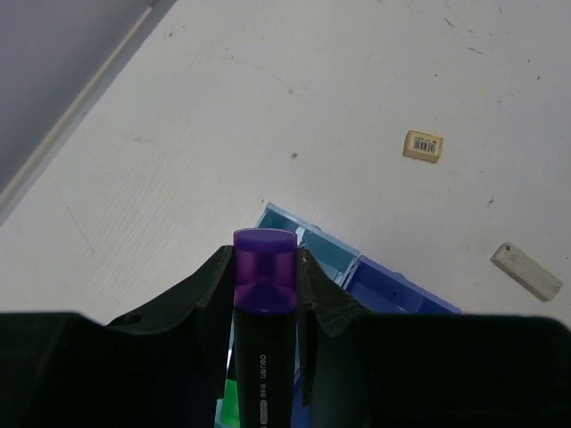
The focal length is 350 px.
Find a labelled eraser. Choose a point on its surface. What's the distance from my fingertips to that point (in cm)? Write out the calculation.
Where the fingertips would meet: pixel (266, 256), depth ~ 14.9 cm
Labelled eraser: pixel (422, 144), depth ~ 32.9 cm
Forward = object depth - fingertip depth = 32.9 - 14.9 = 18.0 cm
Right of the fingertips ~ 14.1 cm
Down from the fingertips ~ -8.5 cm
Distance = sqrt(forward**2 + right**2 + down**2) = sqrt(18.0**2 + 14.1**2 + (-8.5)**2) = 24.4 cm
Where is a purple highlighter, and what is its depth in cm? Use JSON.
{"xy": [265, 283], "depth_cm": 13.0}
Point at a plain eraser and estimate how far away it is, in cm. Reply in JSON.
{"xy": [526, 271], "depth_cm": 29.5}
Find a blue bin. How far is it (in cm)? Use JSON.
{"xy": [397, 298], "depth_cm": 27.8}
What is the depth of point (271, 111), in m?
0.360
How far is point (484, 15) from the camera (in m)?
0.383
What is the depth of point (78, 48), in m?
0.368
